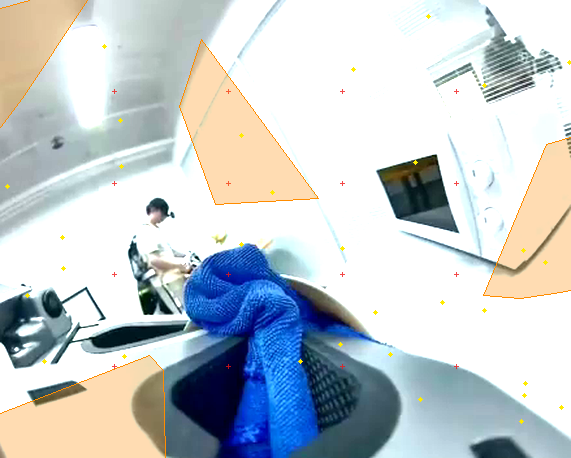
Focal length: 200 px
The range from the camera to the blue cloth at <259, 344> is 8 cm.
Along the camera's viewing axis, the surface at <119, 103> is 197 cm out.
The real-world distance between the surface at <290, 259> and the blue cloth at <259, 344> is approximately 206 cm.
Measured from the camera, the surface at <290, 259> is 213 cm away.
